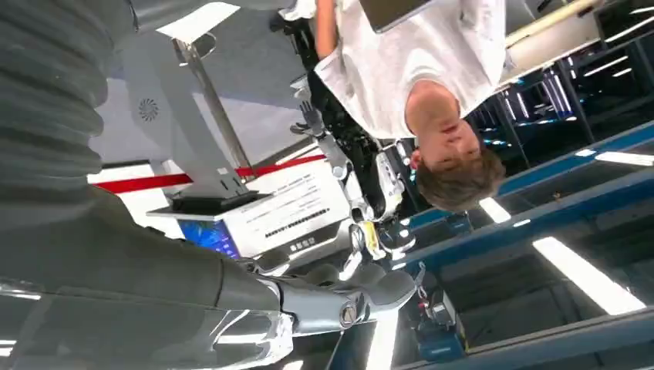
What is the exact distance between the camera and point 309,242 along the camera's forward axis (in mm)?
7069

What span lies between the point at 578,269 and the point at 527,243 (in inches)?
37.89

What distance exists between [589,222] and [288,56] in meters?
3.317

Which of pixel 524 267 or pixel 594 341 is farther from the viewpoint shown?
pixel 524 267

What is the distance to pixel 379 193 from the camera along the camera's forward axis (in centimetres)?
196.9

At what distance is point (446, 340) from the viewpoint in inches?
78.38

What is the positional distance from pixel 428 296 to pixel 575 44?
2.002m

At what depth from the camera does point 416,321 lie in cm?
219.4

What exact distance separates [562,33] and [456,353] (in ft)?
7.403

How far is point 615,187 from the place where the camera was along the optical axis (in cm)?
319.4

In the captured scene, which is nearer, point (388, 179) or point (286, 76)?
point (388, 179)

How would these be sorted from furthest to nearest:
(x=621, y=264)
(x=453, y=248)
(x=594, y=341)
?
(x=453, y=248) > (x=621, y=264) > (x=594, y=341)

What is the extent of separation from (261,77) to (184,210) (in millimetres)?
2026

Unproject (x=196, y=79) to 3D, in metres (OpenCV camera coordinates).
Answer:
(-0.742, -0.616, 1.881)

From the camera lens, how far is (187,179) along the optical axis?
1346 mm

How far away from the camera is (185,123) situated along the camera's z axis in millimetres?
1347

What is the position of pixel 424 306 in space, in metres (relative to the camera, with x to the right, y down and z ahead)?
(0.625, 0.765, 2.141)

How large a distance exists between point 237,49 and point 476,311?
3.028 meters

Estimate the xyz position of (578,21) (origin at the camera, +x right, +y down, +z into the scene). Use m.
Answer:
(1.705, -1.134, 2.247)

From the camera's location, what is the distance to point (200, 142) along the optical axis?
136.6cm

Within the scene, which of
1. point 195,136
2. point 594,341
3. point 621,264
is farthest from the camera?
point 621,264

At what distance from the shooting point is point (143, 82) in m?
1.331

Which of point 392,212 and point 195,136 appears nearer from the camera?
point 195,136
